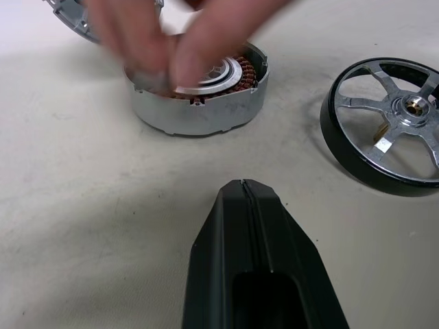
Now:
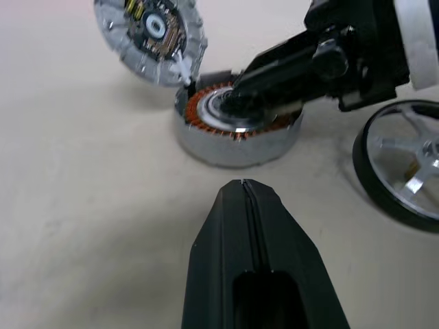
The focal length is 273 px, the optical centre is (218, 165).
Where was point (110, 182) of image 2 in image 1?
[53, 160]
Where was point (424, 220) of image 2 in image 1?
[393, 182]
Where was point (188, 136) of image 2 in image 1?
[142, 105]
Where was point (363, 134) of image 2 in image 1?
[330, 97]
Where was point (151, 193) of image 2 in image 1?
[102, 169]
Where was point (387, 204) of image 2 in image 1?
[356, 168]
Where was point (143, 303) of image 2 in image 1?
[91, 291]
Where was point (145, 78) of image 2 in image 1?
[89, 38]
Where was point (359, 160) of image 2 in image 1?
[327, 122]
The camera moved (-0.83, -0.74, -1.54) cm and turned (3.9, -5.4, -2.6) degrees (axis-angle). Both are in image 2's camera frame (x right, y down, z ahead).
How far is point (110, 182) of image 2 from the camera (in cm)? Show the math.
Match in image 1: (53, 160)
Lens distortion: small
Without the rotation = (53, 160) rotated by (-3.9, 5.4, 2.6) degrees = (86, 172)
Parallax in x = 86 - 110 = -24 px
Pixels from centre = 86 - 218 = -132 px
Depth = (focal length * move right - pixels from centre * move ahead) / parallax = (273 * (-0.83) - (-132) * (-1.54)) / (-24) = (-226.59 - 203.28) / (-24) = -429.87 / (-24) = 17.9 cm
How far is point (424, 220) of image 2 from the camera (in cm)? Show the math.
Match in image 1: (393, 182)
Lens distortion: small
Without the rotation = (393, 182) rotated by (-3.9, 5.4, 2.6) degrees = (432, 212)
Parallax in x = 432 - 424 = 8 px, too small to triangulate
Depth: about 14.3 cm
